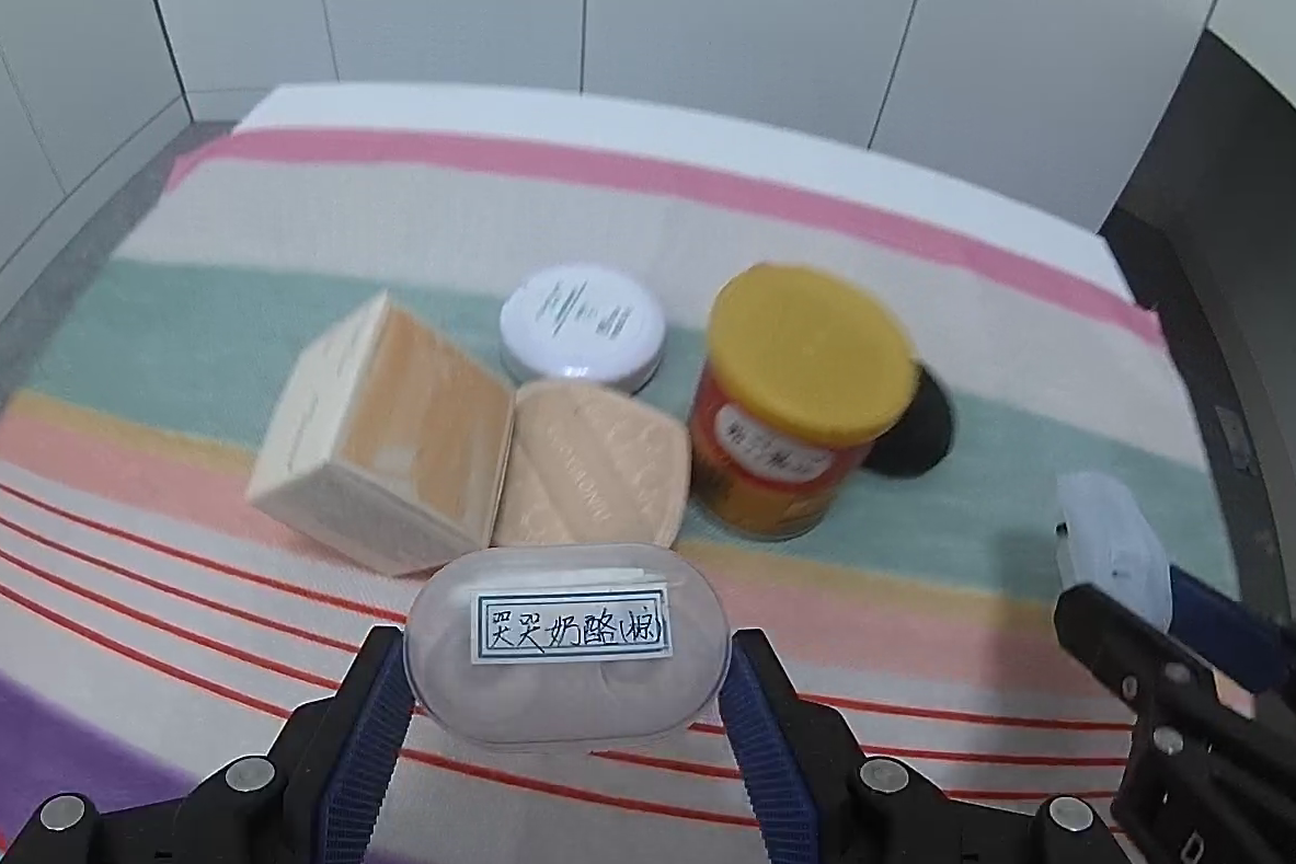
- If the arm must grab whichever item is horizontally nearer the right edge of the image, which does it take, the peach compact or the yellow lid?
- the yellow lid
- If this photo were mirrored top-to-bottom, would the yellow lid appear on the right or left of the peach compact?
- right
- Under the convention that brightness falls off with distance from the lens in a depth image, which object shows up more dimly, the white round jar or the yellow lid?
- the white round jar
